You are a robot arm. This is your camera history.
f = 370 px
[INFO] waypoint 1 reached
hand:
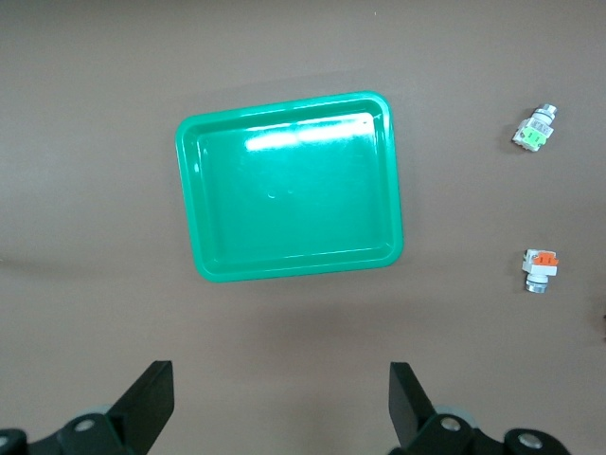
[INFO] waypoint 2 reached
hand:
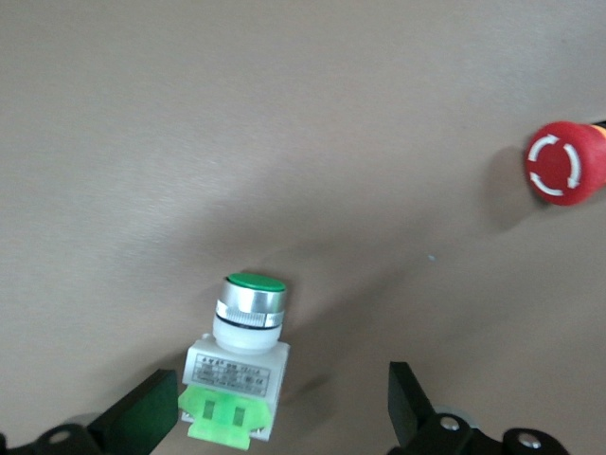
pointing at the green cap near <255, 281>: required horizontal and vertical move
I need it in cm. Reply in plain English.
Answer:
You'd go 1.1 cm left and 4.2 cm up.
